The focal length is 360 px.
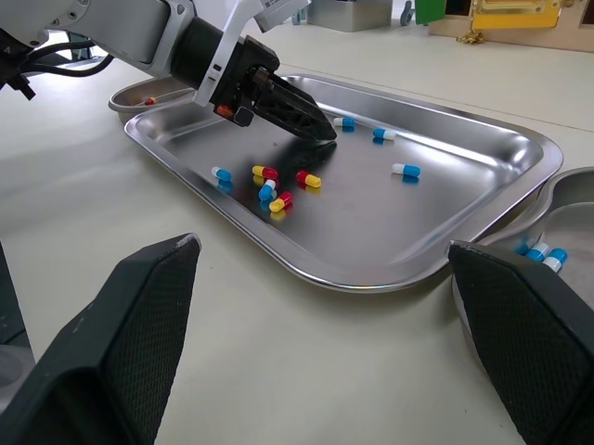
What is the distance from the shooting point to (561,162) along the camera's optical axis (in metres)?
0.214

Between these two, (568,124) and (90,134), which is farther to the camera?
(90,134)

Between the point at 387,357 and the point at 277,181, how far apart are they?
6.18 inches

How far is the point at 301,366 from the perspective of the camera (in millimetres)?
145

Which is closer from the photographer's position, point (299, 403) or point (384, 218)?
point (299, 403)

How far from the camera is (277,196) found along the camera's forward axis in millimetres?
251

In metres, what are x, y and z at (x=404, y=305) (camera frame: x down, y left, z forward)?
(0.036, -0.049, 0.164)

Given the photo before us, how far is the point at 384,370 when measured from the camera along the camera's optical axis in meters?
0.140

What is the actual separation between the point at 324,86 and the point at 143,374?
1.159ft

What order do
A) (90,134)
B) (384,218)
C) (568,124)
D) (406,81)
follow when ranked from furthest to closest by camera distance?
(406,81) > (90,134) > (568,124) > (384,218)

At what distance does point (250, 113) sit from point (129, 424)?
0.818 feet

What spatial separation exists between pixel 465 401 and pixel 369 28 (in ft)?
2.388

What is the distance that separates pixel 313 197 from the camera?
24.6cm

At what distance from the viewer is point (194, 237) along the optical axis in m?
0.100

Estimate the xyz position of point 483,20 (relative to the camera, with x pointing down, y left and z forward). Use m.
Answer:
(-0.297, -0.271, 0.514)

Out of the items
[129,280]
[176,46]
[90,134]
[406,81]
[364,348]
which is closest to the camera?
[129,280]

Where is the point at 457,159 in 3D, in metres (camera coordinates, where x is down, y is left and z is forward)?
(-0.050, -0.121, 0.270)

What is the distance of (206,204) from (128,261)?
0.575 ft

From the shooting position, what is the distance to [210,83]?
261 mm

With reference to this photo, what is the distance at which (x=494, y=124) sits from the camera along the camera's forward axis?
0.259 metres

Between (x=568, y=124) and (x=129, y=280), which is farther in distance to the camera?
(x=568, y=124)

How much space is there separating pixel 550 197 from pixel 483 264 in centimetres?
13.7

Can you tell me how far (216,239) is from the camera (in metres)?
0.215
